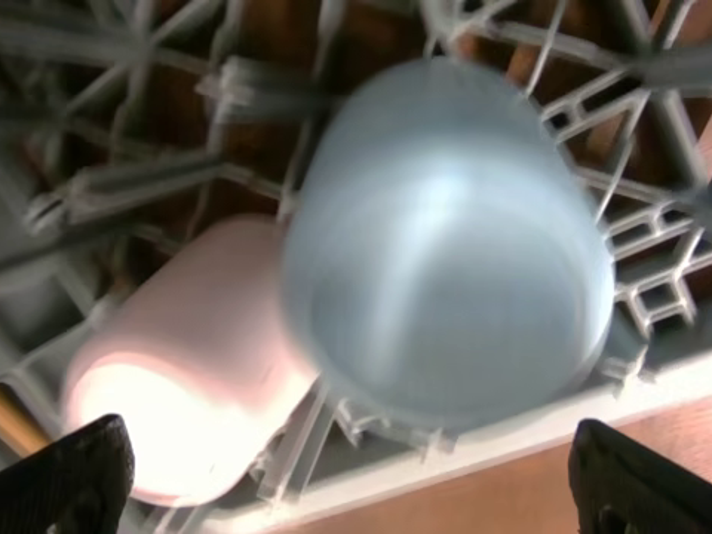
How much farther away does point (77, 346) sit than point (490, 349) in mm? 136 mm
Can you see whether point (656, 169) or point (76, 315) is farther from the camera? Point (76, 315)
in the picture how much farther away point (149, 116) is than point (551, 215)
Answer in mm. 131 mm
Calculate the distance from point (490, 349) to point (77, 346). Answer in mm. 209 mm
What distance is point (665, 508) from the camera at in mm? 68 mm
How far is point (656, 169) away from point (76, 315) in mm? 262 mm
